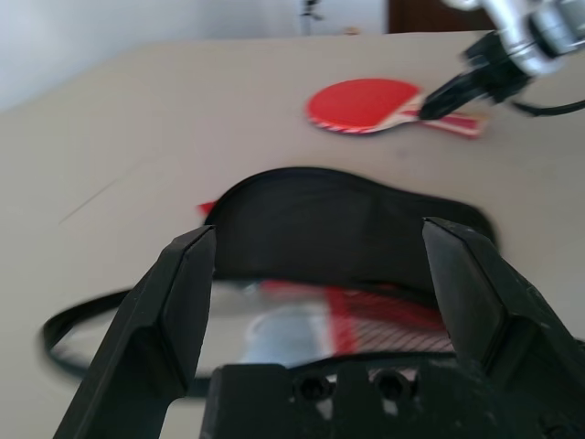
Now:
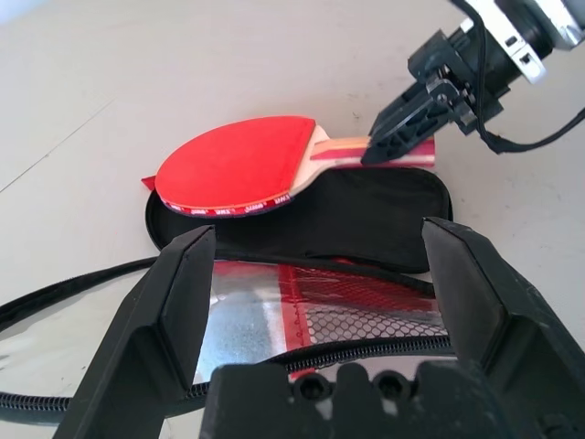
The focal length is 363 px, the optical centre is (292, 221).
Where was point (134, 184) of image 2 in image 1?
[189, 209]
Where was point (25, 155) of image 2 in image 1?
[94, 181]
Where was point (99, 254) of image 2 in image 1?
hidden
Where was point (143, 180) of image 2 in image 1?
[199, 206]
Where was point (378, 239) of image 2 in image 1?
[421, 266]
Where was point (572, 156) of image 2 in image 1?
out of view
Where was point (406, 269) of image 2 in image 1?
hidden
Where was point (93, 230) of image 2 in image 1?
[152, 249]
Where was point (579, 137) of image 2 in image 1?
out of view
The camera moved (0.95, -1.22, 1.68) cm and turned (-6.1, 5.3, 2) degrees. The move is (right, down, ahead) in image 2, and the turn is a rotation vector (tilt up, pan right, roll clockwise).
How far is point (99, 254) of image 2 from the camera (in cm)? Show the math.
Same point in image 1: hidden, so can't triangulate
Depth by eye ≈ 30.1 cm
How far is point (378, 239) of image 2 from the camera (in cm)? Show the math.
Same point in image 1: (421, 266)
Lens distortion: small
With the camera's turn undone = (421, 266) rotated by (6.1, -5.3, -2) degrees = (384, 223)
Parallax in y = 223 − 239 = -16 px
Pixels from centre = 223 − 221 = 2 px
Depth = (focal length × move down − pixels from centre × move ahead) ÷ parallax = (363 × (-1.22) − 2 × 1.68) ÷ (-16) = (-442.86 − 3.36) ÷ (-16) = -446.22 ÷ (-16) = 27.9 cm
